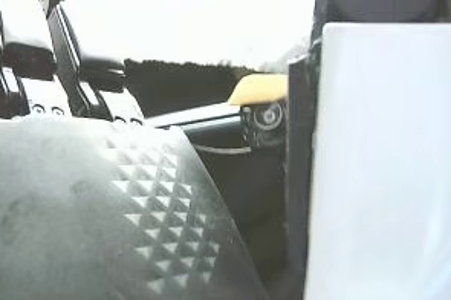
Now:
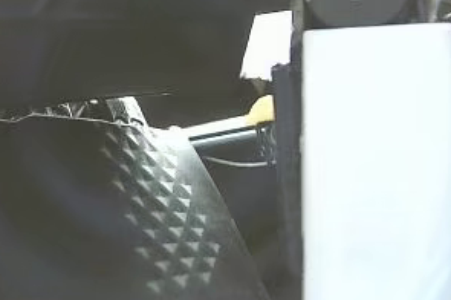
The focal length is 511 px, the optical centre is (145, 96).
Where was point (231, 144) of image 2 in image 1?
[216, 132]
